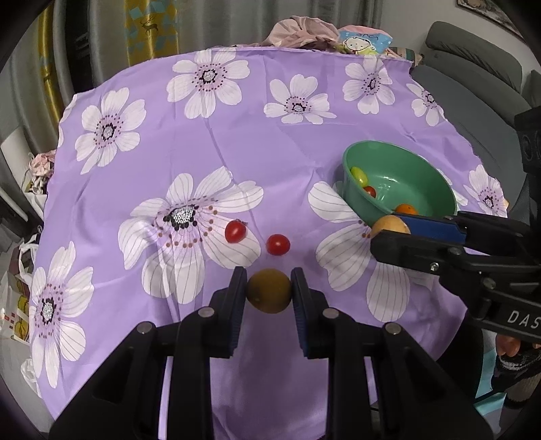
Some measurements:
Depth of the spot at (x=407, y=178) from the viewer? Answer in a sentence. The estimated depth of the spot at (x=407, y=178) from the camera is 34.0 cm.
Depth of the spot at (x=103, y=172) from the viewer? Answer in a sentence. The estimated depth of the spot at (x=103, y=172) from the camera is 37.0 cm.
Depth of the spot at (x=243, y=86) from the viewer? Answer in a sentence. The estimated depth of the spot at (x=243, y=86) from the camera is 51.2 cm.
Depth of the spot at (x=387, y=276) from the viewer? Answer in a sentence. The estimated depth of the spot at (x=387, y=276) from the camera is 21.5 cm.
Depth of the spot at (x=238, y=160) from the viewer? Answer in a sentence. The estimated depth of the spot at (x=238, y=160) from the camera is 39.3 cm.
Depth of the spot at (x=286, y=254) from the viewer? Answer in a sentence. The estimated depth of the spot at (x=286, y=254) from the camera is 26.7 cm.
